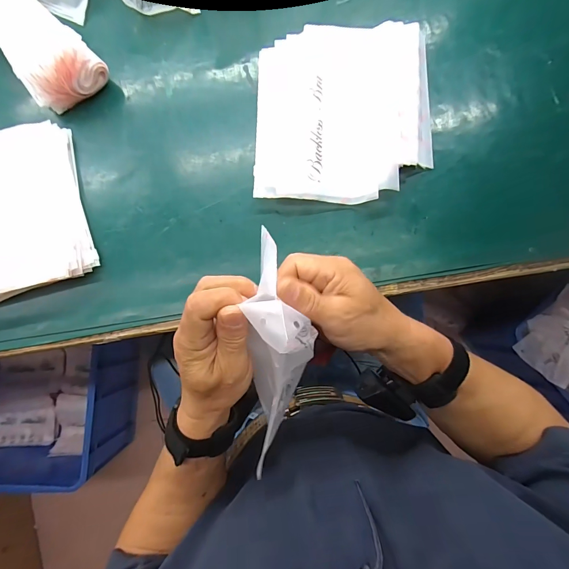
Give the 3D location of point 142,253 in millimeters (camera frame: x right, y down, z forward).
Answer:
(-171, -37, 388)

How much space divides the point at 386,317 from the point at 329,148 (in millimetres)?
232

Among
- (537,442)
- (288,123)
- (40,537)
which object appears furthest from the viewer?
(40,537)

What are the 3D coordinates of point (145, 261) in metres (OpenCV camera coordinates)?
(-0.167, -0.028, 0.387)

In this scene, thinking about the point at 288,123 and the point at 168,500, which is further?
the point at 288,123

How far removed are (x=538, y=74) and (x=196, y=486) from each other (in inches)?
25.08

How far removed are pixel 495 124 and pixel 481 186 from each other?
83mm

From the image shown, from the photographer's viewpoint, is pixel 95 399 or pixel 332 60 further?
pixel 95 399

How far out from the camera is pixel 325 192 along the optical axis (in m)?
0.384

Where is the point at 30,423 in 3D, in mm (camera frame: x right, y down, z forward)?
(-822, 449, 1043)

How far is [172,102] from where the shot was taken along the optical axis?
413 mm

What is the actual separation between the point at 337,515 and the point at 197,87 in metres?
0.481

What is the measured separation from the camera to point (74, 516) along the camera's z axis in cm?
105.5

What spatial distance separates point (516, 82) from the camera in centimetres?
41.8

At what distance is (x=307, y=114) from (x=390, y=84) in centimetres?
11.0

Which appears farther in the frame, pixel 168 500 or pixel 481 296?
pixel 481 296

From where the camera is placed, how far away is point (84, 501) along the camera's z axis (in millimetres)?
1076

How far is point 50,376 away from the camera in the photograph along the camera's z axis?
1.038 meters

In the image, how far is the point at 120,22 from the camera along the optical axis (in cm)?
43.6

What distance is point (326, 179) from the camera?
38.7cm

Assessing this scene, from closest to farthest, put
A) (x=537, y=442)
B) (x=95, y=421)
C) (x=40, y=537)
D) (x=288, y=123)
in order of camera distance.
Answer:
(x=537, y=442) → (x=288, y=123) → (x=95, y=421) → (x=40, y=537)

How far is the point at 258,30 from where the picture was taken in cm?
50.2

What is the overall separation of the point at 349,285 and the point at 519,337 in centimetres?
83.5
